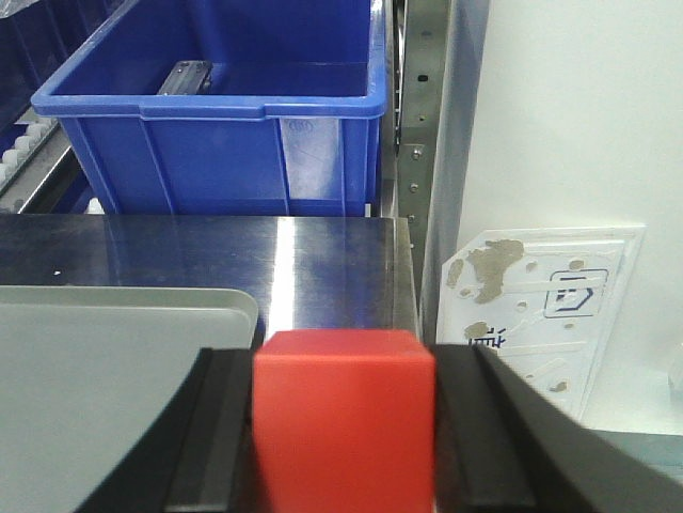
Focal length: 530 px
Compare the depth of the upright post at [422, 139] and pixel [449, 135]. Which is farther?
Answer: Pixel [449, 135] is deeper.
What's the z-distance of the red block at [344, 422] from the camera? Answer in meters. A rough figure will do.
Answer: Roughly 0.09 meters.
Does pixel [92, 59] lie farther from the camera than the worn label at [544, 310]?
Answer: No.
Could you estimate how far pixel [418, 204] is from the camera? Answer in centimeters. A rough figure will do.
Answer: Maybe 74 centimeters.
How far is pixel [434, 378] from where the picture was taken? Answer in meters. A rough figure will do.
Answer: Pixel [434, 378] sits about 0.10 meters away.
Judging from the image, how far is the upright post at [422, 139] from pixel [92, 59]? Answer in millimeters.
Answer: Approximately 396 millimeters.
